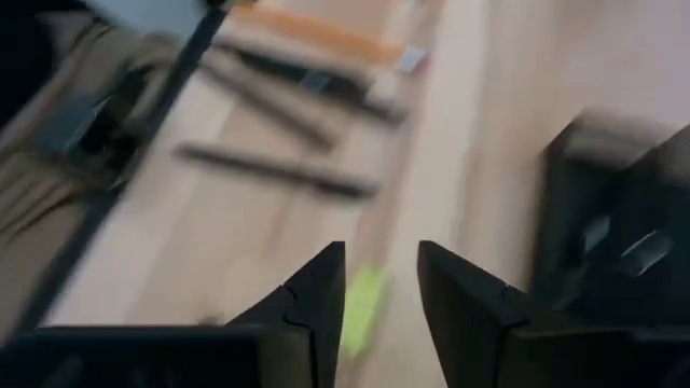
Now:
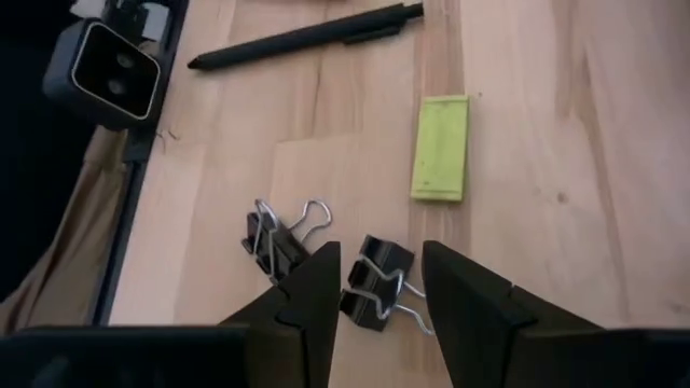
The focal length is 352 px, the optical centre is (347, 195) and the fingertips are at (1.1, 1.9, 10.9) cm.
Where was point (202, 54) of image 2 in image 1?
[189, 142]
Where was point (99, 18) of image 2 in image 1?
[114, 91]
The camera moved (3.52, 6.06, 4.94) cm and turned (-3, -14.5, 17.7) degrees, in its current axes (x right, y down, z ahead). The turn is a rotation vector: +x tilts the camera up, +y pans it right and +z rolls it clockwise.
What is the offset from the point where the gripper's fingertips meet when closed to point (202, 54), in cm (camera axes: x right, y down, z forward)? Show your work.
Match in image 1: (189, 142)
Lens distortion: small
Corrected for the turn = (189, 142) rotated by (3, 14.5, -17.7) degrees = (275, 162)
Shift in y = 162 - 54 = 108 px
Pixels from centre = 162 - 195 = -33 px
Depth = (focal length · move down - pixels from centre · move ahead) / shift = (352 · 6.06 - (-33) · 4.94) / 108 = (2133.12 - (-163.02)) / 108 = 2296.14 / 108 = 21.3 cm
Right of the camera = (x - centre x) · depth / focal length = (202 - 347) · 21.3 / 352 = -8.8 cm
Down from the camera = (y - centre y) · depth / focal length = (54 - 195) · 21.3 / 352 = -8.5 cm
From the fingertips = (right, down, depth) - fingertips = (-8.8, -8.5, 21.3) - (1.1, 1.9, 10.9) = (-9.9, -10.4, 10.4) cm
Between the fingers? no
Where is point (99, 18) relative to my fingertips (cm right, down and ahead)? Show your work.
Match in image 1: (114, 91)
Lens distortion: small
Corrected for the turn = (114, 91) rotated by (3, 14.5, -17.7) degrees = (203, 140)
Shift in y = 140 - 18 = 122 px
Pixels from centre = 140 - 195 = -55 px
Depth = (focal length · move down - pixels from centre · move ahead) / shift = (352 · 6.06 - (-55) · 4.94) / 122 = (2133.12 - (-271.7)) / 122 = 2404.82 / 122 = 19.7 cm
Right of the camera ≈ -14.0 cm
Down from the camera ≈ -10.0 cm
From the fingertips = (right, down, depth) - fingertips = (-14.0, -10.0, 19.7) - (1.1, 1.9, 10.9) = (-15.1, -11.9, 8.8) cm
Between the fingers? no
